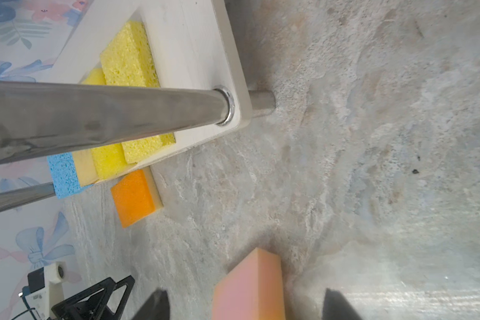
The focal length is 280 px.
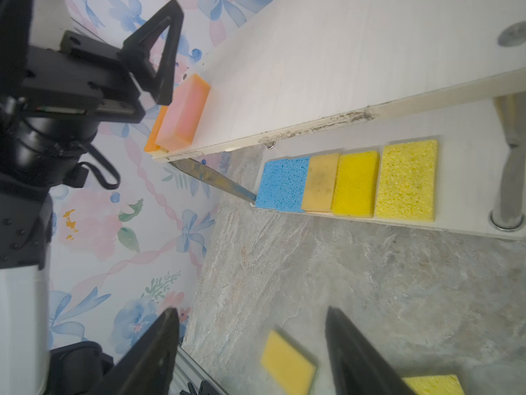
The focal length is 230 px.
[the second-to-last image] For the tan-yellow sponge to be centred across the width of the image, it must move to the right.
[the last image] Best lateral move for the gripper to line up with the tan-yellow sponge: right.
